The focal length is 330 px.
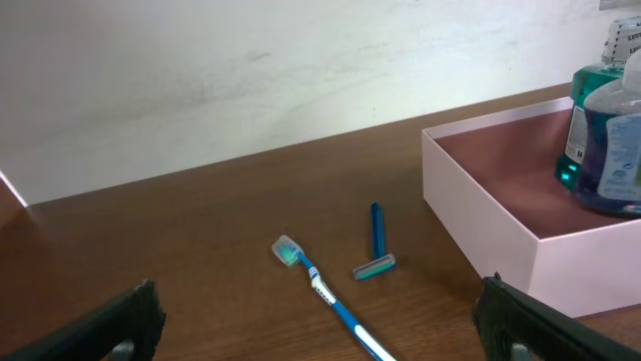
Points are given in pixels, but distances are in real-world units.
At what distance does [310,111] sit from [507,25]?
37.6 cm

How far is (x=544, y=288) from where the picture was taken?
0.217m

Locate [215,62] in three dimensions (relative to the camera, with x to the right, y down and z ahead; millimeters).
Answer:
(-178, -200, 545)

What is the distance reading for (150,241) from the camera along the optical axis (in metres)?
0.443

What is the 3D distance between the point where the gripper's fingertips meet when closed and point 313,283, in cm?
22.5

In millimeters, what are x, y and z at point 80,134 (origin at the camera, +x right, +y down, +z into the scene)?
(-433, -84, 578)

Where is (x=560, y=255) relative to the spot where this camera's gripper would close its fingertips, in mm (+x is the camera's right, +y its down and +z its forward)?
(150, 12, 106)

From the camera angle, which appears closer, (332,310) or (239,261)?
(332,310)

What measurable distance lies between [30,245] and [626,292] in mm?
717

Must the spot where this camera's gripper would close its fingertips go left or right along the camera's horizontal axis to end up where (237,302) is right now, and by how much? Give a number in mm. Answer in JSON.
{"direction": "left", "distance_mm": 82}

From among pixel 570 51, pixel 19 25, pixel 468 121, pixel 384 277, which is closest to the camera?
pixel 384 277

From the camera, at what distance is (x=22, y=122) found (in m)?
0.557

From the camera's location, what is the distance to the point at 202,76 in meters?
0.554

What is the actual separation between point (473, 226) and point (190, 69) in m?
0.496

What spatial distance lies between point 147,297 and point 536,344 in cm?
9.5

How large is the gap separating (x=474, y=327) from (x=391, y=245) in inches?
4.56

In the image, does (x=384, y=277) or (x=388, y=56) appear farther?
(x=388, y=56)

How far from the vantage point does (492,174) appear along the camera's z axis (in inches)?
15.60

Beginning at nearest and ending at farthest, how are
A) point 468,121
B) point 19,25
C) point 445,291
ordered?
point 445,291 < point 468,121 < point 19,25

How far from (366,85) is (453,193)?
339mm

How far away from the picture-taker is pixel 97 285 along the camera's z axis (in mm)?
383

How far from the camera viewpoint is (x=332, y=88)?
58.8 cm

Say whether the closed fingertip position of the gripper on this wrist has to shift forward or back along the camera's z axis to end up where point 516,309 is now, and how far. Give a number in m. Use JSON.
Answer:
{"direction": "back", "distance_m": 0.019}

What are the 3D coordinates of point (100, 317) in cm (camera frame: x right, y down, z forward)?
(-4.9, 3.0, 7.1)

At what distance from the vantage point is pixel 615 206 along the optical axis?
29.4 cm

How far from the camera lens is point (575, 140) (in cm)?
34.0

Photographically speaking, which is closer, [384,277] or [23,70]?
[384,277]
